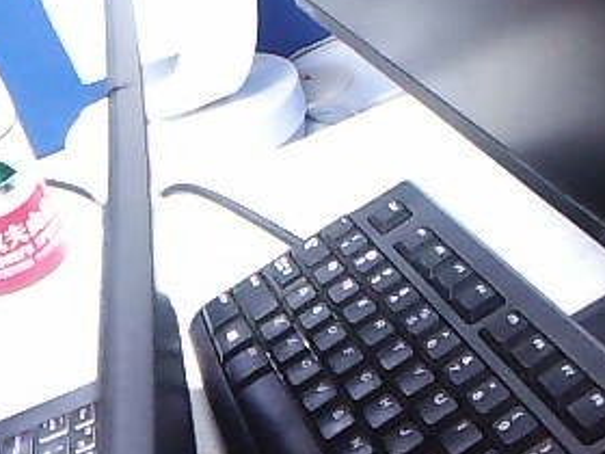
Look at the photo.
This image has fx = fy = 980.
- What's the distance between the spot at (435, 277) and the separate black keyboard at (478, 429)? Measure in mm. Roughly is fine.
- Around 95 millimeters
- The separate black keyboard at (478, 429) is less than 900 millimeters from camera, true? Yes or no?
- Yes
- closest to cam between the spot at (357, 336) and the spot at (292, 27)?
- The spot at (357, 336)
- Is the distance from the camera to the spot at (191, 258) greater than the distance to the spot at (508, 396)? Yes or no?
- Yes
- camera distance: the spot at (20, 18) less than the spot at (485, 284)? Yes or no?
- No
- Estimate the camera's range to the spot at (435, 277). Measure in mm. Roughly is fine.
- Around 459 millimeters
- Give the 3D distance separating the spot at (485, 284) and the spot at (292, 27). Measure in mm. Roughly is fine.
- Around 512 millimeters
